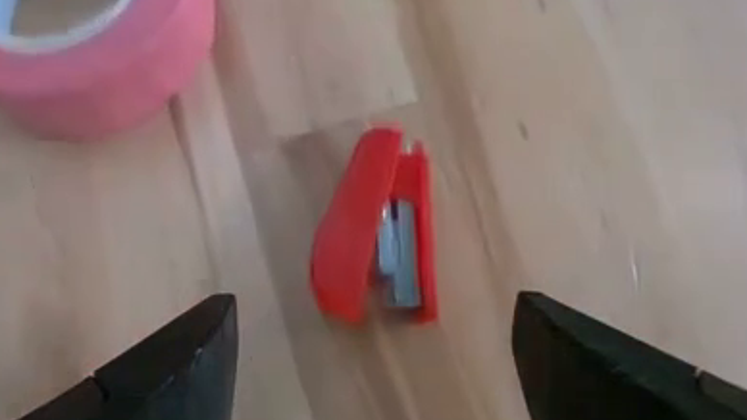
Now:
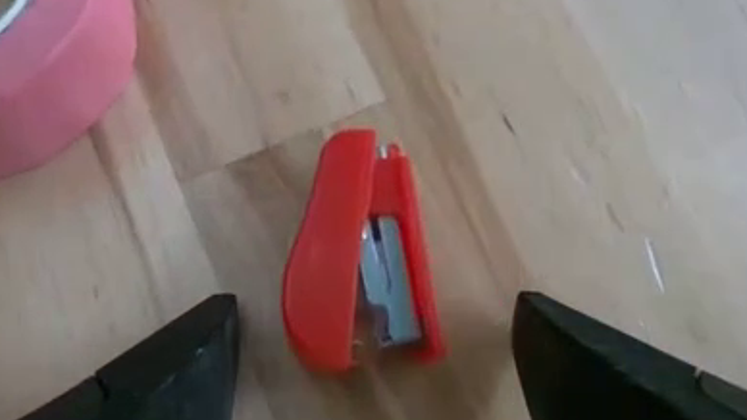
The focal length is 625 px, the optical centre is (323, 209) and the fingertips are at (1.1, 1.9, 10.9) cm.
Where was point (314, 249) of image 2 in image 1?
[340, 224]
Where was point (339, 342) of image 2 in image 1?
[353, 300]
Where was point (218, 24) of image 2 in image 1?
[284, 19]
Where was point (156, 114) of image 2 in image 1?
[225, 94]
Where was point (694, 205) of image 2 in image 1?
[678, 217]
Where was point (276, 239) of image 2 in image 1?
[312, 211]
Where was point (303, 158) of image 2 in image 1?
[343, 143]
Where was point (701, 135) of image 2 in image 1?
[695, 158]
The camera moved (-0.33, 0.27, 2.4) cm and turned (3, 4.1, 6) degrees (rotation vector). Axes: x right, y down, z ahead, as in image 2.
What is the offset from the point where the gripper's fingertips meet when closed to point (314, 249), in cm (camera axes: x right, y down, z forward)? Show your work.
Same point in image 1: (340, 224)
Lens distortion: small
Corrected for the turn = (340, 224) rotated by (-3, -4.1, -6) degrees = (299, 257)
Shift in x = 299 - 314 = -15 px
Pixels from centre = 299 - 323 = -24 px
Depth = (focal length * move right - pixels from centre * move ahead) / shift = (625 * (-0.33) - (-24) * 2.4) / (-15) = (-206.25 - (-57.6)) / (-15) = -148.65 / (-15) = 9.9 cm
Right of the camera = (x - centre x) * depth / focal length = (314 - 323) * 9.9 / 625 = -0.1 cm
Down from the camera = (y - centre y) * depth / focal length = (249 - 209) * 9.9 / 625 = 0.6 cm
Offset = (right, down, depth) - fingertips = (-0.1, 0.6, 9.9) - (1.1, 1.9, 10.9) = (-1.2, -1.3, -1.0) cm
Between the fingers? maybe
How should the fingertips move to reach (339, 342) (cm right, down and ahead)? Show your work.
Same point in image 1: (353, 300)
Lens distortion: small
Corrected for the turn = (353, 300) rotated by (-3, -4.1, -6) degrees = (320, 332)
Shift in x = 320 - 339 = -19 px
Pixels from centre = 320 - 323 = -3 px
Depth = (focal length * move right - pixels from centre * move ahead) / shift = (625 * (-0.33) - (-3) * 2.4) / (-19) = (-206.25 - (-7.2)) / (-19) = -199.05 / (-19) = 10.5 cm
Right of the camera = (x - centre x) * depth / focal length = (339 - 323) * 10.5 / 625 = 0.3 cm
Down from the camera = (y - centre y) * depth / focal length = (342 - 209) * 10.5 / 625 = 2.2 cm
Offset = (right, down, depth) - fingertips = (0.3, 2.2, 10.5) - (1.1, 1.9, 10.9) = (-0.8, 0.3, -0.4) cm
Between the fingers? yes
